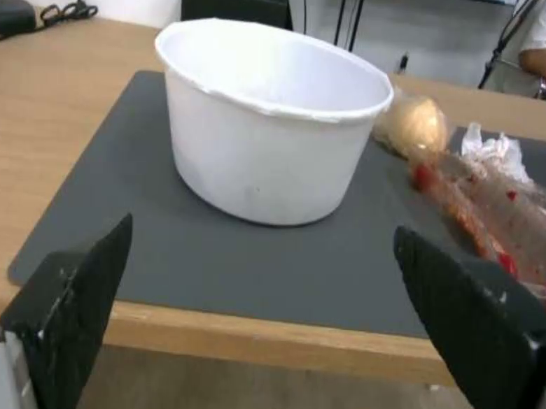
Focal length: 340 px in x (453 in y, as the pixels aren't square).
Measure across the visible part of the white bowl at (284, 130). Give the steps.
Actual size ≈ 17.6 cm
Edge pixels: (166, 91), (360, 155)
Apparent size = sqrt((360 - 166)^2 + (155 - 91)^2) = 204 px
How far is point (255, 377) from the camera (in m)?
1.13
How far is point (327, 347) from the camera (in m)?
0.23
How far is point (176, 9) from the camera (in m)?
0.76
